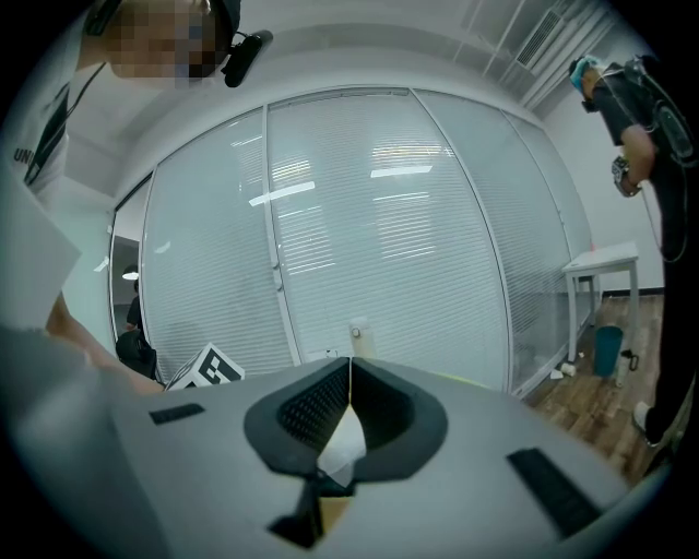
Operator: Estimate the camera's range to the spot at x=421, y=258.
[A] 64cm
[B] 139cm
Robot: [A]
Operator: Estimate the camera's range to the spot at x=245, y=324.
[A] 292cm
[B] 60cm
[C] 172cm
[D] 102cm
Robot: [B]
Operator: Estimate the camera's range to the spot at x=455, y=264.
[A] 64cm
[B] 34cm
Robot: [A]
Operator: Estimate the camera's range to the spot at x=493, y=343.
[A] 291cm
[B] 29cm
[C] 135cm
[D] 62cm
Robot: [D]
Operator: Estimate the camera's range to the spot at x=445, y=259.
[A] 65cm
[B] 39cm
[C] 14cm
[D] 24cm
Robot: [A]
